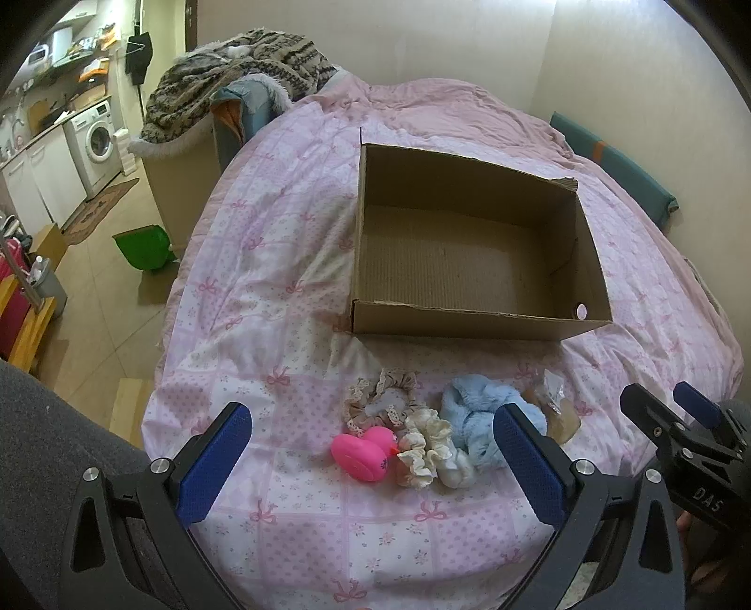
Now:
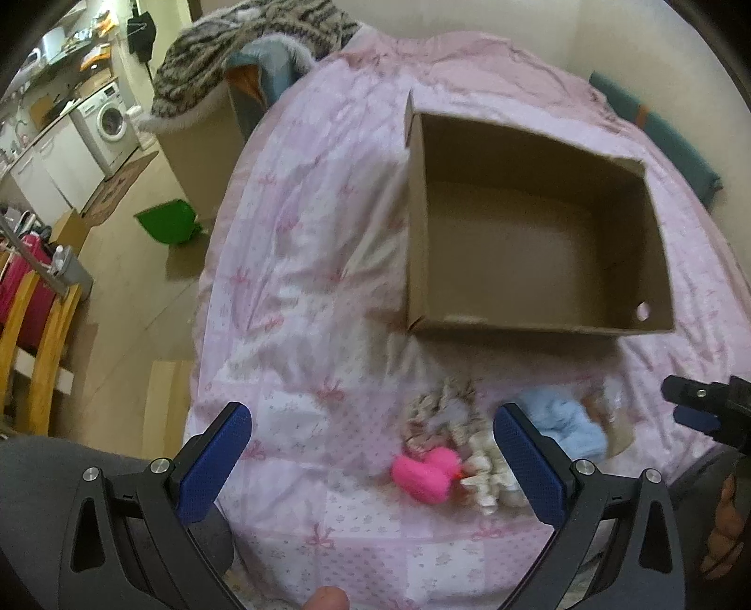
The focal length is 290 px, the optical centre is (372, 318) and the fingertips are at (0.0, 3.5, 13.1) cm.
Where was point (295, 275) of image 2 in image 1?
[256, 284]
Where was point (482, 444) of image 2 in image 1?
[417, 422]
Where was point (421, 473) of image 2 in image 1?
[357, 445]
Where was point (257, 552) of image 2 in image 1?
[203, 528]
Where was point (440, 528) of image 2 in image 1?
[382, 509]
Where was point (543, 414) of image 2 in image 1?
[477, 396]
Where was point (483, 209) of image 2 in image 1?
[423, 229]
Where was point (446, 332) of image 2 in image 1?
[386, 333]
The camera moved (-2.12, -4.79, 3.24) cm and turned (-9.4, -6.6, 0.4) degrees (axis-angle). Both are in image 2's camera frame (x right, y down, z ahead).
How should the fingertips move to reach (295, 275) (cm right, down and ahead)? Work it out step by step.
Same point in image 1: (256, 284)
Lens distortion: small
Without the rotation = (256, 284) rotated by (9.4, 6.6, -0.4) degrees = (290, 237)
Shift in y = 237 - 275 = -38 px
Pixels from centre = 237 - 318 = -81 px
Depth = (focal length × move down - pixels from centre × move ahead) / shift = (290 × (-4.79) - (-81) × 3.24) / (-38) = (-1389.1 - (-262.44)) / (-38) = -1126.66 / (-38) = 29.6 cm
Right of the camera ≈ -8.1 cm
Down from the camera ≈ -4.6 cm
From the fingertips = (right, down, depth) - fingertips = (-8.1, -4.6, 29.6) - (0.0, 3.5, 13.1) = (-8.1, -8.1, 16.5) cm
Between the fingers? no
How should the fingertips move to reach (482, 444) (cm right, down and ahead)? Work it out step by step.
Same point in image 1: (417, 422)
Lens distortion: too large to triangulate
Depth ≈ 19.0 cm
Right of the camera ≈ 8.2 cm
Down from the camera ≈ 9.3 cm
From the fingertips = (right, down, depth) - fingertips = (8.2, 9.3, 19.0) - (0.0, 3.5, 13.1) = (8.2, 5.8, 5.9) cm
Between the fingers? no
